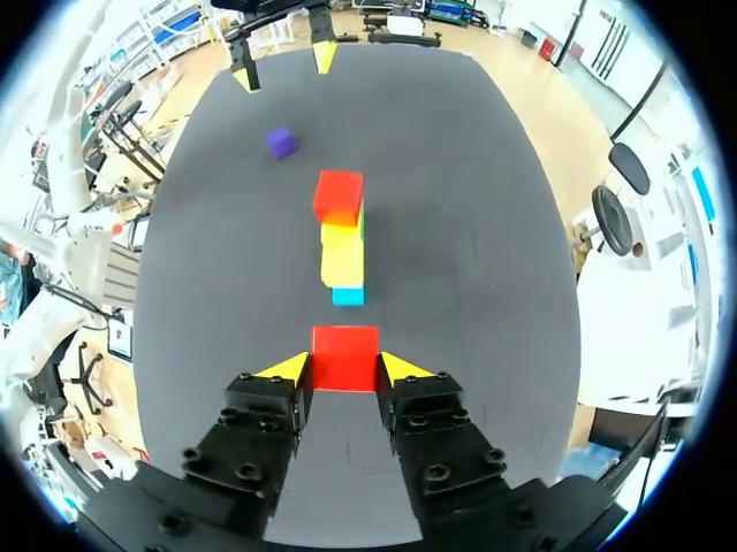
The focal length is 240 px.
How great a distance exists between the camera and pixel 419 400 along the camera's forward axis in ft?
0.211

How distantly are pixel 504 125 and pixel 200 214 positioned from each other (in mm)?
530

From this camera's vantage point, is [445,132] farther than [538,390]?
Yes

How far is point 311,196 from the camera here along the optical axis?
0.968 feet

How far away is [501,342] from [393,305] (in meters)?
0.141

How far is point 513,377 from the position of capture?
22.6cm

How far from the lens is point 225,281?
0.892 feet

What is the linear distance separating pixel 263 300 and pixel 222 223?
125mm

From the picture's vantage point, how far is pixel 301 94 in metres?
0.354

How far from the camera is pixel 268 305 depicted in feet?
0.861

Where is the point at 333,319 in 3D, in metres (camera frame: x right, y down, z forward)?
(-0.021, 0.055, 0.256)

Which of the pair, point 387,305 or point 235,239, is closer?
point 387,305

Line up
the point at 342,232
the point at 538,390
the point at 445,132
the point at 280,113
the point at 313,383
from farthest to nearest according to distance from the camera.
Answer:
the point at 280,113
the point at 445,132
the point at 538,390
the point at 342,232
the point at 313,383

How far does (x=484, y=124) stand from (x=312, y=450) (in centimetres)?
54.1

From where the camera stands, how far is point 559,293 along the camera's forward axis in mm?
247

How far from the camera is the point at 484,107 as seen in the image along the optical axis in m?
0.335

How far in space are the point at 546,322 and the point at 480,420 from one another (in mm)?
151

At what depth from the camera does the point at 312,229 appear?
283 mm

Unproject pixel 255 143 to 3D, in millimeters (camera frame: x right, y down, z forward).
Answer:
(-154, -197, 326)

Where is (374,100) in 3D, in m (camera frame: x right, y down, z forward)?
(0.037, -0.283, 0.340)

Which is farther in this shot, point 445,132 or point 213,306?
point 445,132

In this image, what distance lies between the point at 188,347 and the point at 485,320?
0.369 metres

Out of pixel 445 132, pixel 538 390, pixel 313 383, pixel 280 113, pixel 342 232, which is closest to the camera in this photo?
pixel 313 383
